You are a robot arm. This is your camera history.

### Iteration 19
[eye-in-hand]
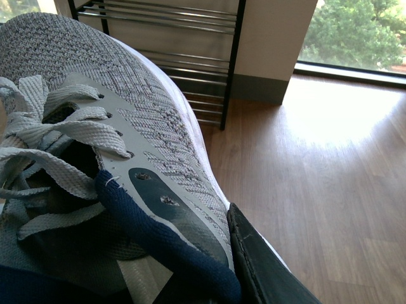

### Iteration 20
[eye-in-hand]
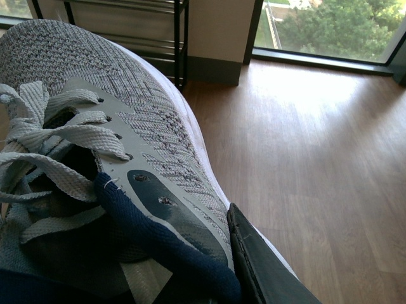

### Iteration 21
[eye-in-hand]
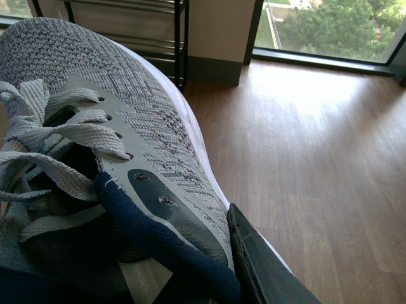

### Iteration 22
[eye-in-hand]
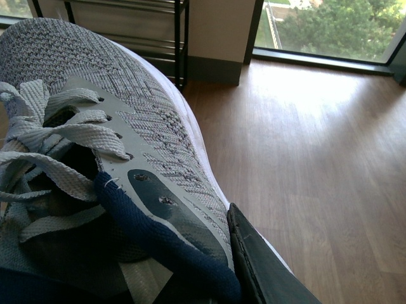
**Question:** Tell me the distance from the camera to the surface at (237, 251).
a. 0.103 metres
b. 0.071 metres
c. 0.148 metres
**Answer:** b.

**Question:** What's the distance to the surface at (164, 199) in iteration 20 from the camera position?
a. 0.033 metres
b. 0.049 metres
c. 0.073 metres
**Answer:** c.

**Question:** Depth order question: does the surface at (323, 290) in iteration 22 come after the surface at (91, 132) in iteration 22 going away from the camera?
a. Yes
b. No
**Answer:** a.

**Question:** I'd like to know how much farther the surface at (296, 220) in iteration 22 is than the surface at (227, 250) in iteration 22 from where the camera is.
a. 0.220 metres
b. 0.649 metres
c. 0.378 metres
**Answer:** b.

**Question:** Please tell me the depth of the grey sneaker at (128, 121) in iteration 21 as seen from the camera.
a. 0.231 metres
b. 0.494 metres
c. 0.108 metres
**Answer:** c.

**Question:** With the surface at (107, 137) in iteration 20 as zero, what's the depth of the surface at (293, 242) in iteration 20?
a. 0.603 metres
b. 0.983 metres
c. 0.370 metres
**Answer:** a.

